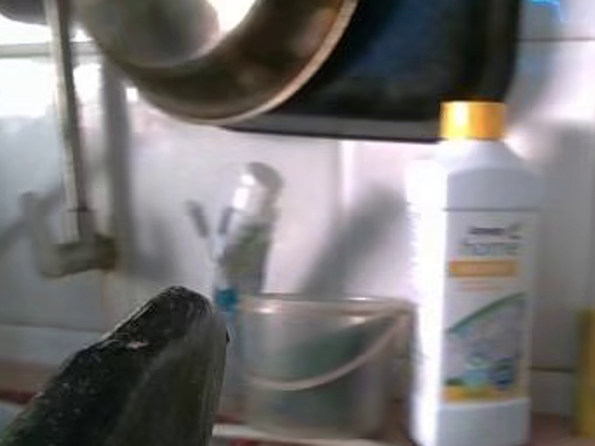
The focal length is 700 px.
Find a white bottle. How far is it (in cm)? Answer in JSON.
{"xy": [475, 199], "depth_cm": 41.9}
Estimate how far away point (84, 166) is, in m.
0.566
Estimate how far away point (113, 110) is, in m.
0.573
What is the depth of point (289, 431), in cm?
45.7
